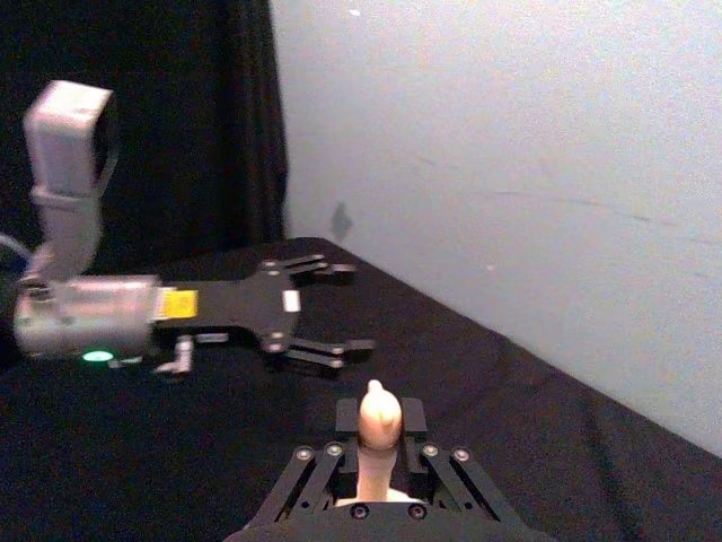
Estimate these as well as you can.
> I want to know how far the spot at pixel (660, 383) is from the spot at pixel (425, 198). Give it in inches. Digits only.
13.0
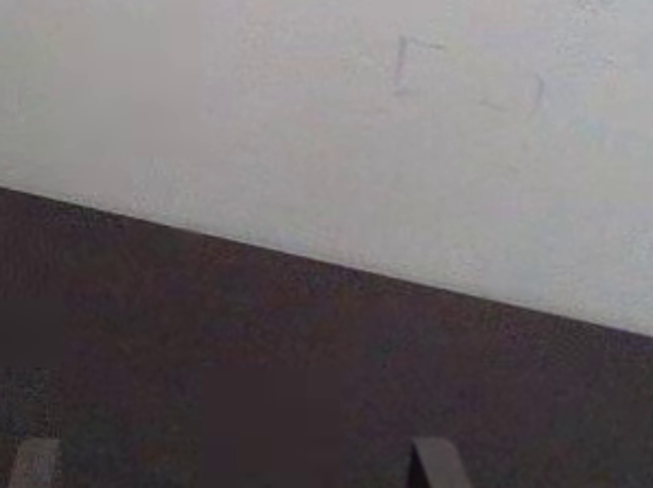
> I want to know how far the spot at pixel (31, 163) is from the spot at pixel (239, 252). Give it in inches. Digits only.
4.3
